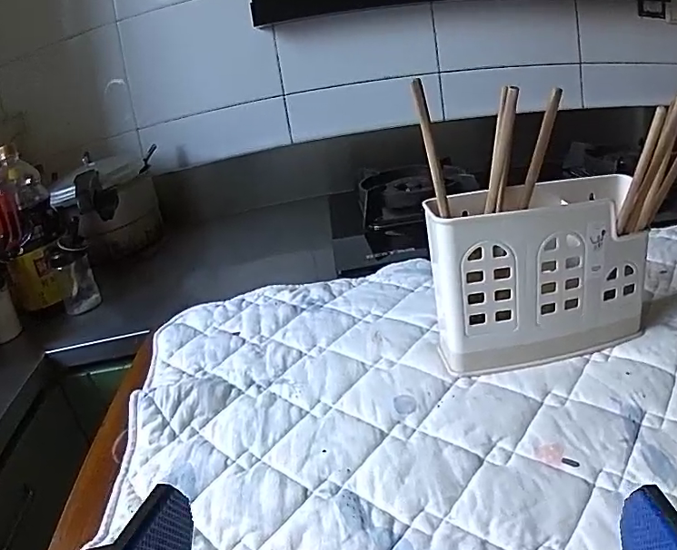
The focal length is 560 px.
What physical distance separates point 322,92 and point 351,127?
0.102m

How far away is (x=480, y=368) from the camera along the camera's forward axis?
475 mm

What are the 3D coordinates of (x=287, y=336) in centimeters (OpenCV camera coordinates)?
(-5.5, 6.5, 60.3)

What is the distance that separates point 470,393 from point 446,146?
0.846 m

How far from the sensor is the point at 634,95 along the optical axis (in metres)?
1.174

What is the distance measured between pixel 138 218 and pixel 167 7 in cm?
46.3

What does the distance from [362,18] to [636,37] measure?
64.9cm

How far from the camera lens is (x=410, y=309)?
60.6 centimetres

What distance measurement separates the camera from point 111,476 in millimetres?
444

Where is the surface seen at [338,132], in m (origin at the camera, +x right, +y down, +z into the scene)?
(-0.004, -0.311, 1.202)

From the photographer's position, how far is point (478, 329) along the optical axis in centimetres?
46.1

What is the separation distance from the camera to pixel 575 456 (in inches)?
14.02

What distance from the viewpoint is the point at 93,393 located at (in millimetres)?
778

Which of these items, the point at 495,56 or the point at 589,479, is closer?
the point at 589,479

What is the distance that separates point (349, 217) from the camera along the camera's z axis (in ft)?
3.349

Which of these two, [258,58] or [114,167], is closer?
[114,167]

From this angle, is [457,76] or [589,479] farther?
[457,76]

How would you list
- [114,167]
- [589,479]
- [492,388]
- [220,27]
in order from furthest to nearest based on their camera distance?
[220,27] → [114,167] → [492,388] → [589,479]

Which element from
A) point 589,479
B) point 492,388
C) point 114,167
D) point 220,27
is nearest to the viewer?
point 589,479

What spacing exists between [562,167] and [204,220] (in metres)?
0.790

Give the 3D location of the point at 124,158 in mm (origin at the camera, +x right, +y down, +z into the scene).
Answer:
(-435, -242, 1066)

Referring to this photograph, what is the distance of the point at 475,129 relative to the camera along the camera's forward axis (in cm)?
118.2

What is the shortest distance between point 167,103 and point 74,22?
1.015ft
